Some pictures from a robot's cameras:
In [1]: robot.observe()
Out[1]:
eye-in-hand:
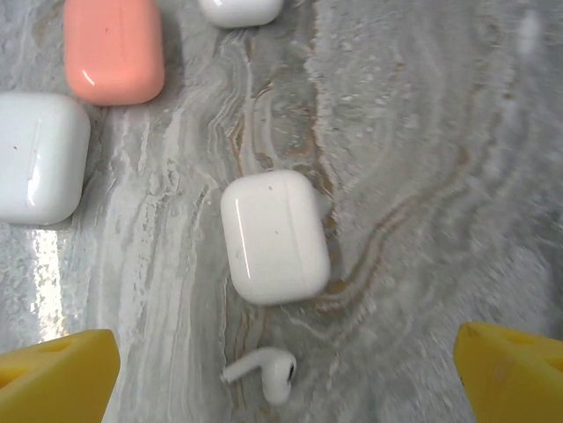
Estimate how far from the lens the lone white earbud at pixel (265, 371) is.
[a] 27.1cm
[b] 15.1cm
b
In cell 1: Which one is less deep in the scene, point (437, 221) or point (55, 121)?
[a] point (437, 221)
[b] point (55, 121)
b
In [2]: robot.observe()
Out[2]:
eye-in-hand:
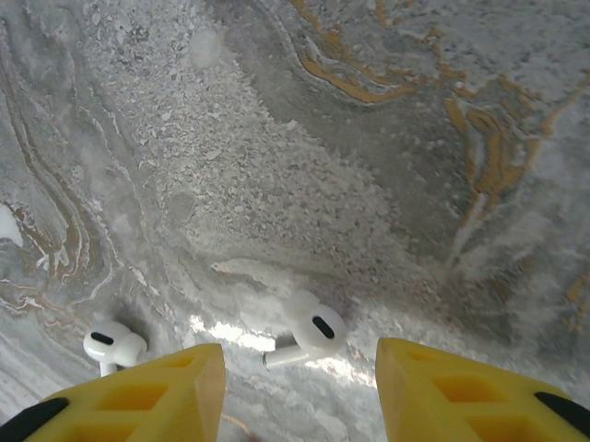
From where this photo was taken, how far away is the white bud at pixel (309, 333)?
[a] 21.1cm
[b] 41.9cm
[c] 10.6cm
c
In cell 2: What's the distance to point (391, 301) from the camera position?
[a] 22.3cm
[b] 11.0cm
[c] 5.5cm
b
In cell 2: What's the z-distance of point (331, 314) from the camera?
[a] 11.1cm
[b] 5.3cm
a
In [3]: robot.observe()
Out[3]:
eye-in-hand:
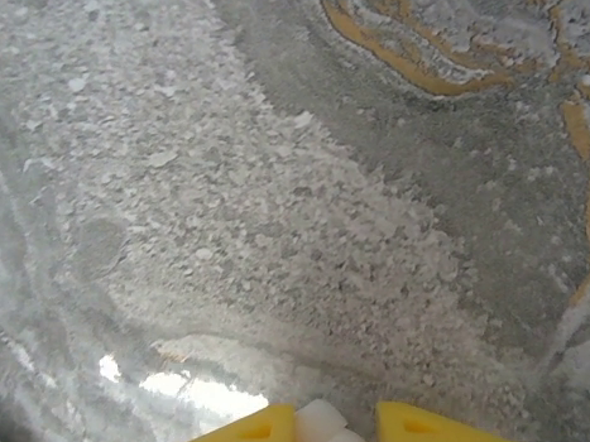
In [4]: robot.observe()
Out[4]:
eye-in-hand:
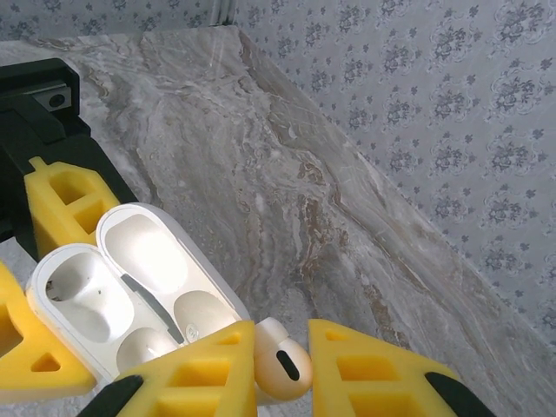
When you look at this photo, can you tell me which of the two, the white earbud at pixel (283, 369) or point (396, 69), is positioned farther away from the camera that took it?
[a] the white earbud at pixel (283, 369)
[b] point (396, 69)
b
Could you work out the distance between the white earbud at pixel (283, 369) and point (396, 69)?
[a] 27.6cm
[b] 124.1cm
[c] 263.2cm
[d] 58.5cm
d
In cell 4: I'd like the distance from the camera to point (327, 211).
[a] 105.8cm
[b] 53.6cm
b
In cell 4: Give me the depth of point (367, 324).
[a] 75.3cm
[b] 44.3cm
b
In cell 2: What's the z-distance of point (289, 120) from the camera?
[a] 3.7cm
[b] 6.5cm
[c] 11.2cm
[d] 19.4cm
c
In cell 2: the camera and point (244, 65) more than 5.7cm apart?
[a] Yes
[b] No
a
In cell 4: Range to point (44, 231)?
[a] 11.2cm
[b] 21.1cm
a
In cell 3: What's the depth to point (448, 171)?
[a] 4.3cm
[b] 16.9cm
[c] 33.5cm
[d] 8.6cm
d
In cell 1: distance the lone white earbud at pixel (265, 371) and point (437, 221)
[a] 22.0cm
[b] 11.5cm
b
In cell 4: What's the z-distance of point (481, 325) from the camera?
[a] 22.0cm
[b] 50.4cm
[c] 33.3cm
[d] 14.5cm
b
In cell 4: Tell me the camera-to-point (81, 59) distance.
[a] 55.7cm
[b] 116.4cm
a
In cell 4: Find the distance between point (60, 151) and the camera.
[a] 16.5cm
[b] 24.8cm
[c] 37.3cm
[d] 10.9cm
d
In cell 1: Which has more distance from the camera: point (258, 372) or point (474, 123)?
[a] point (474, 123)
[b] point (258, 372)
a
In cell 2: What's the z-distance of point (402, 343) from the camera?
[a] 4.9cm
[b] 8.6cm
b
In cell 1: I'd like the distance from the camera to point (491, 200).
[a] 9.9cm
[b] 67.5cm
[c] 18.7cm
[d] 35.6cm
c
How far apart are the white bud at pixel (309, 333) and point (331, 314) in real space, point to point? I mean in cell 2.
1.0cm
